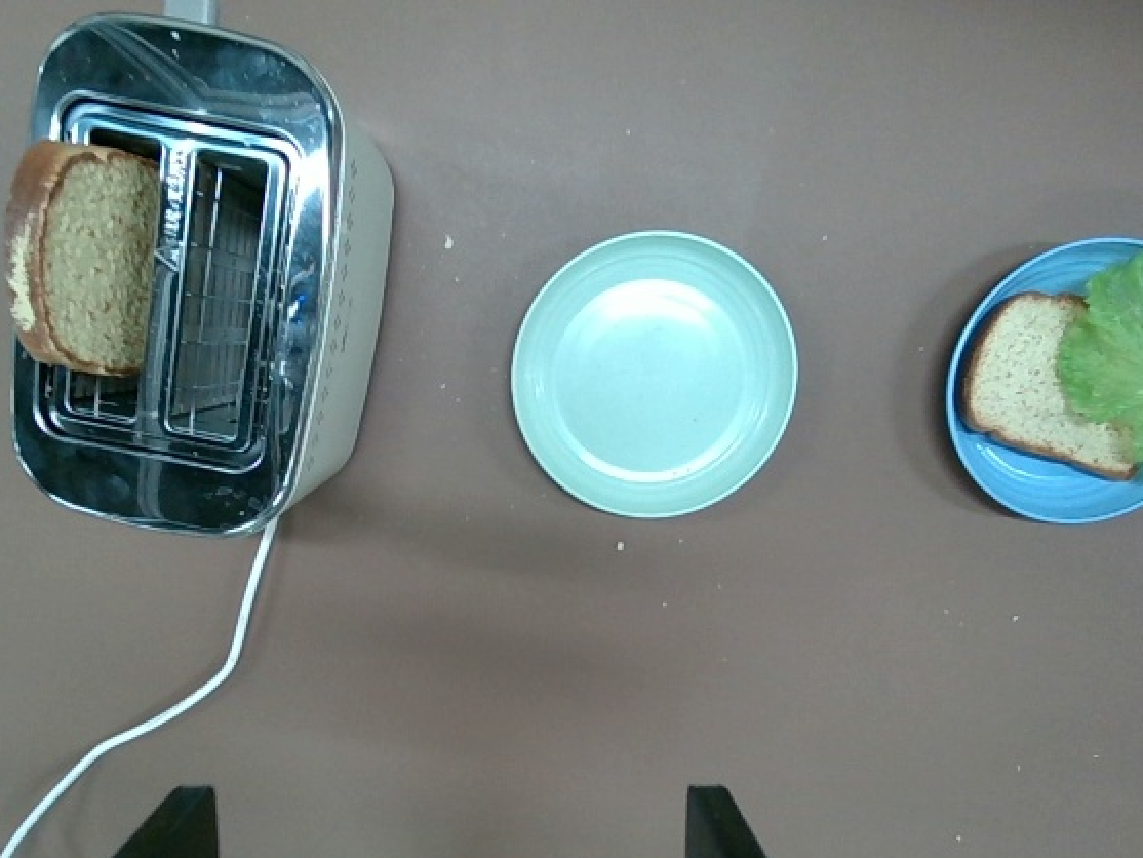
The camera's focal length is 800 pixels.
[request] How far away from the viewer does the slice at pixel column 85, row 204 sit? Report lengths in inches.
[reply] around 14 in
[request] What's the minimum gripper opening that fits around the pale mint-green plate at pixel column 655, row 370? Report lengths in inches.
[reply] around 8 in
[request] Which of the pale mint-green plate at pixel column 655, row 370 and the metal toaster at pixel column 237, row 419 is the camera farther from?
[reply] the pale mint-green plate
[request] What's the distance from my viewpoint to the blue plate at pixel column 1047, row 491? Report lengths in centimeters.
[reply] around 58 cm
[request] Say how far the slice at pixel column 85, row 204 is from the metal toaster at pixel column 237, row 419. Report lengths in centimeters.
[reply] around 13 cm
